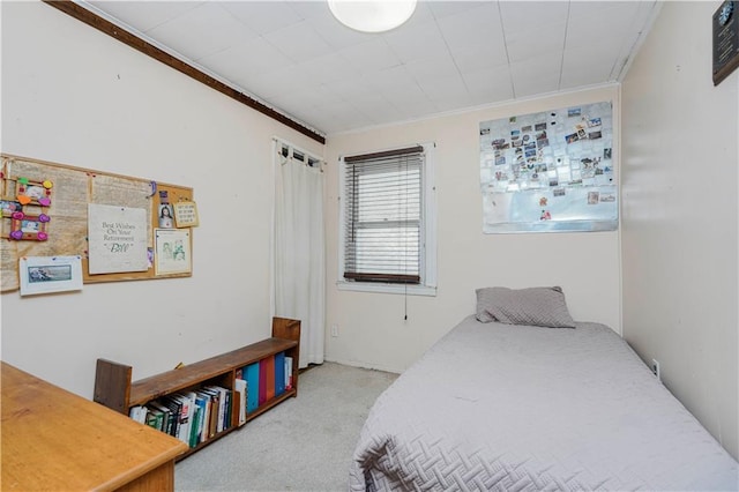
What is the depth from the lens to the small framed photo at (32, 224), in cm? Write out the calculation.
Opposite edges: (10, 219), (50, 219)
Real span parallel to the image plane: about 17.7 cm
Span in pixels = 50 - 10 = 40 px
Focal length: about 340 px
Distance = focal length * real span / span in pixels = 340 * 17.7 / 40 = 150.4 cm
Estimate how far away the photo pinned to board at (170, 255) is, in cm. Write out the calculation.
Opposite edges: (172, 228), (172, 275)
Real span parallel to the image plane: about 28.7 cm
Span in pixels = 275 - 228 = 47 px
Distance = focal length * real span / span in pixels = 340 * 28.7 / 47 = 207.6 cm
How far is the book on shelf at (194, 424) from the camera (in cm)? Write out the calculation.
Opposite edges: (199, 399), (192, 448)
Real span parallel to the image plane: about 28.4 cm
Span in pixels = sqrt((199 - 192)^2 + (448 - 399)^2) = 49 px
Distance = focal length * real span / span in pixels = 340 * 28.4 / 49 = 197.1 cm
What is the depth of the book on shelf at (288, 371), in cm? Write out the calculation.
Opposite edges: (288, 356), (287, 390)
Real span parallel to the image plane: about 26.5 cm
Span in pixels = sqrt((288 - 287)^2 + (390 - 356)^2) = 34 px
Distance = focal length * real span / span in pixels = 340 * 26.5 / 34 = 265.0 cm
